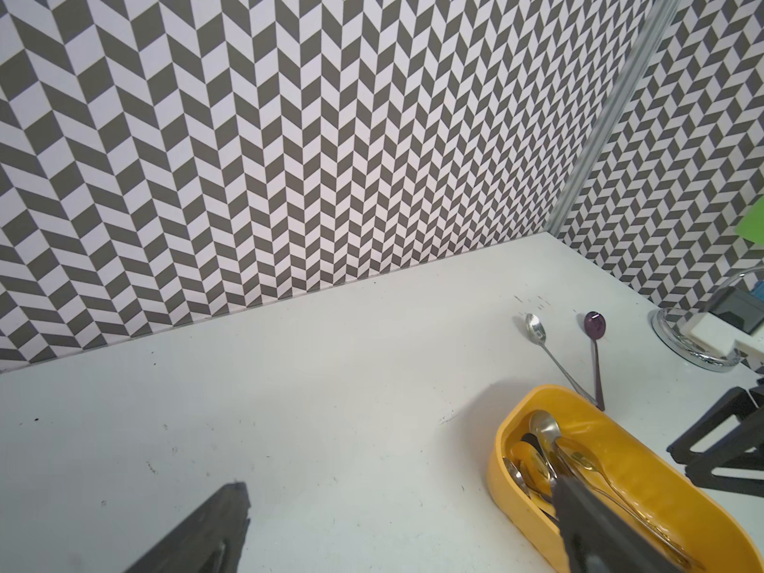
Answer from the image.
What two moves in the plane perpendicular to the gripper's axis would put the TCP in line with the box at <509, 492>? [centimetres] Move 13.2 centimetres to the right and 21.8 centimetres down.
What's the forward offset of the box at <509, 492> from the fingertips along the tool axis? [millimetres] The box at <509, 492>: 145 millimetres.
